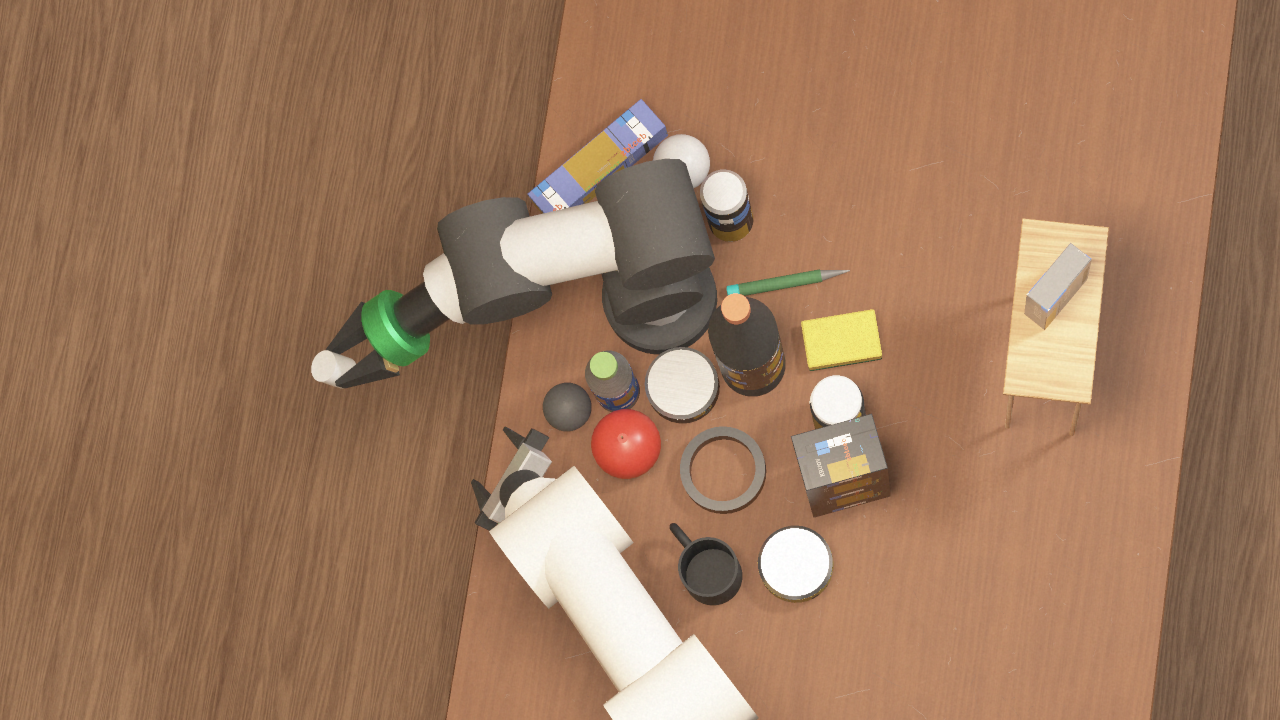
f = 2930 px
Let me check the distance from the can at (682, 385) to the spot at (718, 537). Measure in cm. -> 18 cm.
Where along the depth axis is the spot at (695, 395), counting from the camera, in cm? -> 337 cm.
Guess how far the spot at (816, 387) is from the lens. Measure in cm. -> 327 cm.
